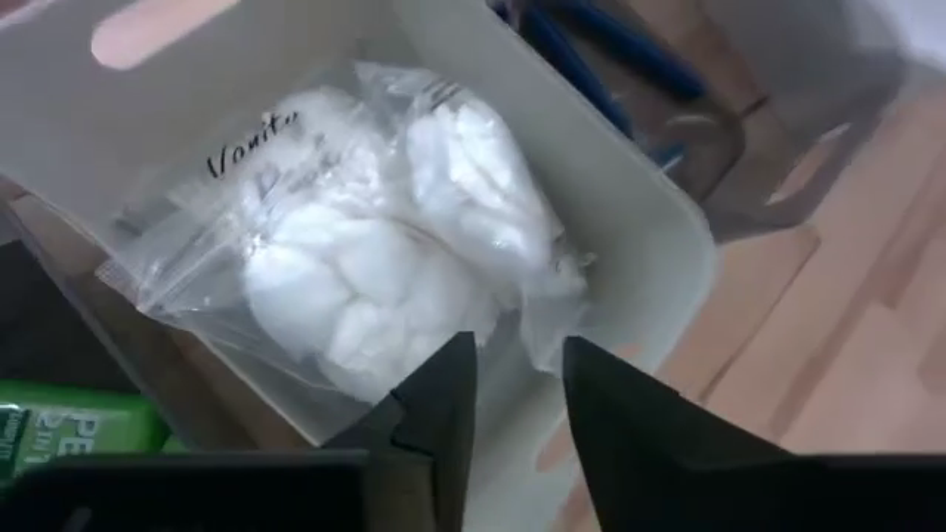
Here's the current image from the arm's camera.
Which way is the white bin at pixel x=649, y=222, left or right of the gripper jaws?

With respect to the fingers, the white bin at pixel x=649, y=222 is located on the right.

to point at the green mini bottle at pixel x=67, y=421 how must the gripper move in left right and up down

Depth aside, aligning with the green mini bottle at pixel x=67, y=421 needs a move of 5.4 in left and 1.6 in down.

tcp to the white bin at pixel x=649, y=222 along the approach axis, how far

Measured along the approach axis, the fingertips are short of the white bin at pixel x=649, y=222 by 2.7 in.

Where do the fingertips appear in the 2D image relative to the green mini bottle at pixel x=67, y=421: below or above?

In the 2D image, the fingertips are above the green mini bottle at pixel x=67, y=421.

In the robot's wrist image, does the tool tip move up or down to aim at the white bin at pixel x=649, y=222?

Seen from the hand camera, aiming at the white bin at pixel x=649, y=222 calls for a shift up.

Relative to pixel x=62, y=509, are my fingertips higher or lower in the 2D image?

The fingertips are higher in the 2D image.

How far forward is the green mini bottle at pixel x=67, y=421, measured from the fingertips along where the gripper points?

To be level with the green mini bottle at pixel x=67, y=421, the gripper must still advance 1.0 in.

